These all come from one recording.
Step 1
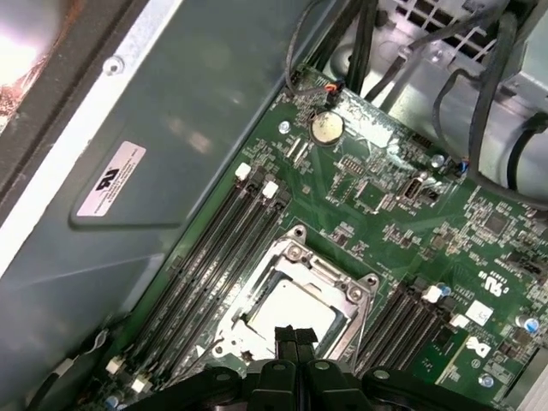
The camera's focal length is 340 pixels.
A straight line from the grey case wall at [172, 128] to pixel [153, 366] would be 0.17 m long.
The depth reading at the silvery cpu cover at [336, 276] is 0.21 m.
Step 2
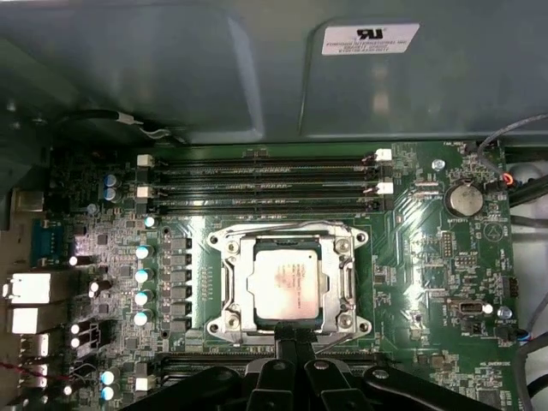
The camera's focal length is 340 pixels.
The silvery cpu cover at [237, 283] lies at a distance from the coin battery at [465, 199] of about 0.15 m.
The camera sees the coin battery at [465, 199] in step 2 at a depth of 0.21 m.
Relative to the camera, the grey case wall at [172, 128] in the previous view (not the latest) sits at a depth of 0.13 m.
